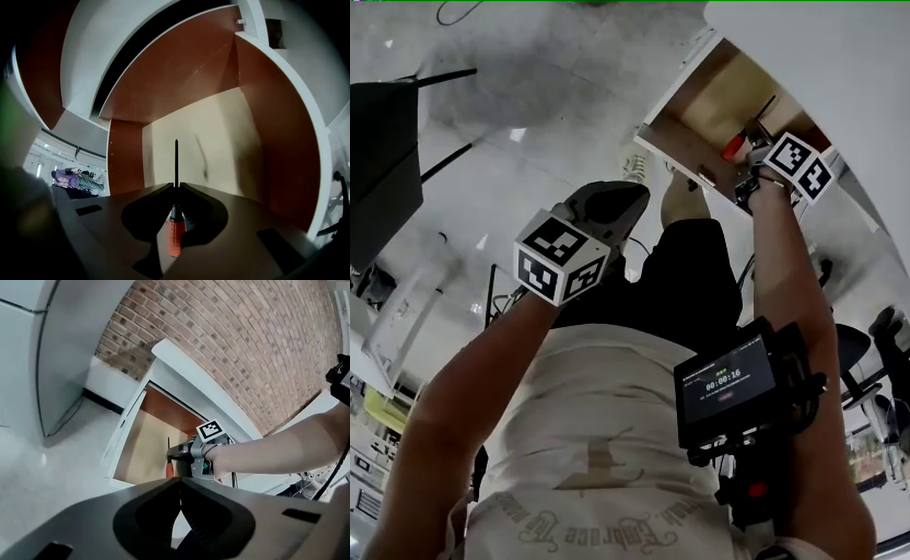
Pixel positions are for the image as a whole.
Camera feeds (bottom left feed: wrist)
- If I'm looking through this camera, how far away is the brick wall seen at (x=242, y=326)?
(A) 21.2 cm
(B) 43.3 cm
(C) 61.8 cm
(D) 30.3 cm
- C
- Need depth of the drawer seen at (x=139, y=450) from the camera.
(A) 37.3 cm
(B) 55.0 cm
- A
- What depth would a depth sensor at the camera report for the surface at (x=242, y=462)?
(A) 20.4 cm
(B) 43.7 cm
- A
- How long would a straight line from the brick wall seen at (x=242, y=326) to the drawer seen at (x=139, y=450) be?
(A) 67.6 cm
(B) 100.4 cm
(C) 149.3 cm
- B
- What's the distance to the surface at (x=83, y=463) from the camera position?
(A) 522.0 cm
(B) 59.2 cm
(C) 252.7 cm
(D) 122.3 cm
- B
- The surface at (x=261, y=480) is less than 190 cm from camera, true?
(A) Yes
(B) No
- A
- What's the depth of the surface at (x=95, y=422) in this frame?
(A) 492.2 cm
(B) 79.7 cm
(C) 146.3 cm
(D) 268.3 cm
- B
